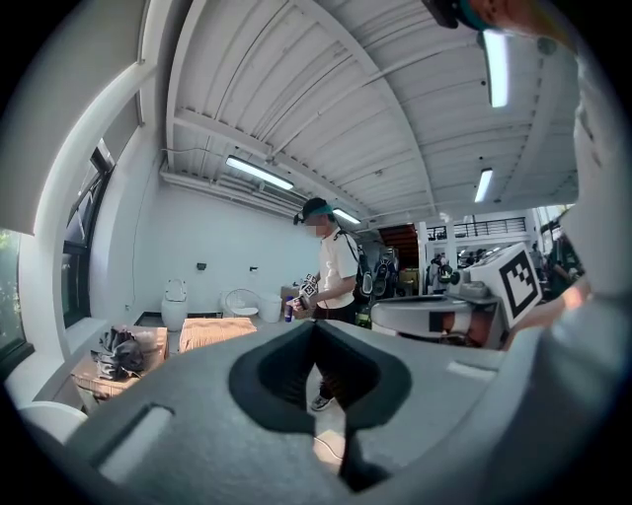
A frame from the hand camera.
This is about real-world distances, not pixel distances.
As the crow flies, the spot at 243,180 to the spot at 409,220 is 4.50 m.
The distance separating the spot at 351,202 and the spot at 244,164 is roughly 2.45 m.
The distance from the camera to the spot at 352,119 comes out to 1.48 m.
